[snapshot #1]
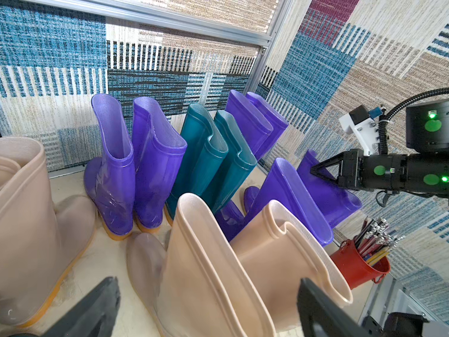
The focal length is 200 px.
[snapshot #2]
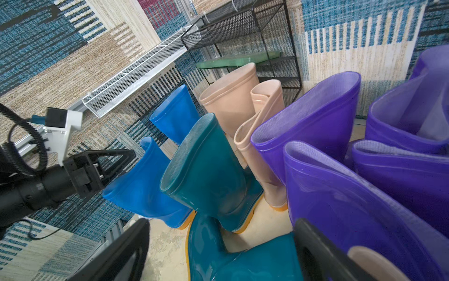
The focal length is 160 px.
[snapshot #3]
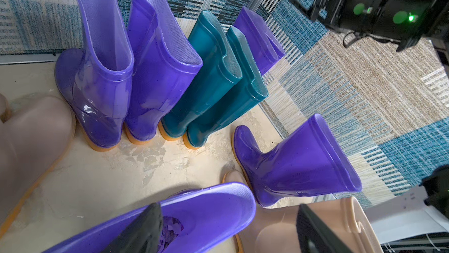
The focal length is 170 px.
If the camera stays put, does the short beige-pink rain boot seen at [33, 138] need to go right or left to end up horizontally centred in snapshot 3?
Right.
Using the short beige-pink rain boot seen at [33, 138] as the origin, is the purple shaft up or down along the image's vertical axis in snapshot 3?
Up.
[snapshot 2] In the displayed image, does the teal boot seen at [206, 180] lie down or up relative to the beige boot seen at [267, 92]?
Down.
